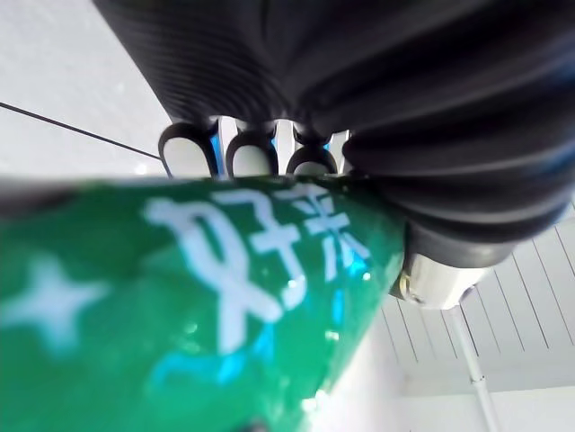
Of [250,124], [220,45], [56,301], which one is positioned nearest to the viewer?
[56,301]

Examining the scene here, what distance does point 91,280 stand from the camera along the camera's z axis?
41 mm

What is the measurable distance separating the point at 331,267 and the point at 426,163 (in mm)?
31

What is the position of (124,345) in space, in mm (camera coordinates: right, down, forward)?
(-25, 17, 40)

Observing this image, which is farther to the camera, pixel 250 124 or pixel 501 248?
pixel 250 124

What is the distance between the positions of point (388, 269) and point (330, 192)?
2.7cm

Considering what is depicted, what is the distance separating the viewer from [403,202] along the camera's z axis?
0.07m

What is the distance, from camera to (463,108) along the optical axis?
53mm

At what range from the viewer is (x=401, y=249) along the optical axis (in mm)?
79

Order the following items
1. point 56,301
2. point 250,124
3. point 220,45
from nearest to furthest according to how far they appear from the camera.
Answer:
point 56,301, point 220,45, point 250,124

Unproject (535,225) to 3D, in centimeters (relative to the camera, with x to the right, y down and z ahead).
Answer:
(5.3, 0.0, 6.1)

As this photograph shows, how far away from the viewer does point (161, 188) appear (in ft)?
0.18

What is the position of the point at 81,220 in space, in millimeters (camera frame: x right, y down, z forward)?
(-34, -1, 44)

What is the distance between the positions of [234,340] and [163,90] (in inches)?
2.70

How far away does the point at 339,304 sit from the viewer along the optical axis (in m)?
0.06

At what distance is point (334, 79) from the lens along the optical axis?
0.06m

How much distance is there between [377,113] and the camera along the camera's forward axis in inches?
2.37

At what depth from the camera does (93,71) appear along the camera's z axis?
43.6 centimetres

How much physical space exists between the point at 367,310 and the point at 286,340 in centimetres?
2.7

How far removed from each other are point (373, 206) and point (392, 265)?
18 millimetres

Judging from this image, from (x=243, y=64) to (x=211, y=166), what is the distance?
3.7 centimetres

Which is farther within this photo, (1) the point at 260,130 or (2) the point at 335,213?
(1) the point at 260,130

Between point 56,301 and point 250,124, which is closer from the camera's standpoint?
point 56,301
